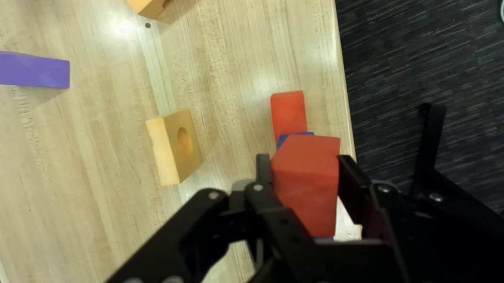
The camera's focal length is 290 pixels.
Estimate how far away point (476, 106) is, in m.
1.210
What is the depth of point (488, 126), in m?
1.219
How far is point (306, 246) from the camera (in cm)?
8.3
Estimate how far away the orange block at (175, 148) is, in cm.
32.0
